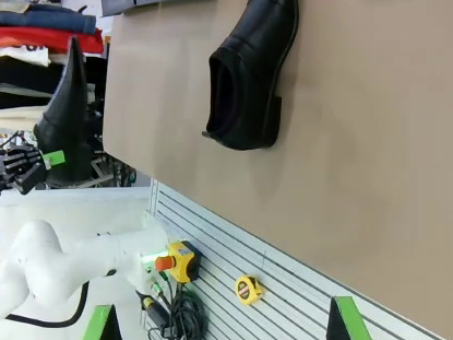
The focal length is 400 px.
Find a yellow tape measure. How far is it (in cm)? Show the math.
Pixel: (247, 290)
Edge pixels: (238, 277), (256, 300)
Size in the image = √((256 − 238)² + (300 − 277)²) = 29 px
Actual size ≈ 6.1 cm
Distance from the camera = focal length × actual size / size in the image = 400 × 6.1 / 29 = 84.1 cm
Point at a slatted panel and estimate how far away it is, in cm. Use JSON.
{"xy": [305, 288], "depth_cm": 70.0}
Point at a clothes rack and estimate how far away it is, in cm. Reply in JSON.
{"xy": [11, 47], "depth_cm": 160.9}
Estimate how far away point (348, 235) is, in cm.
45.5
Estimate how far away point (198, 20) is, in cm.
69.2
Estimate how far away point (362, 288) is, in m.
0.44
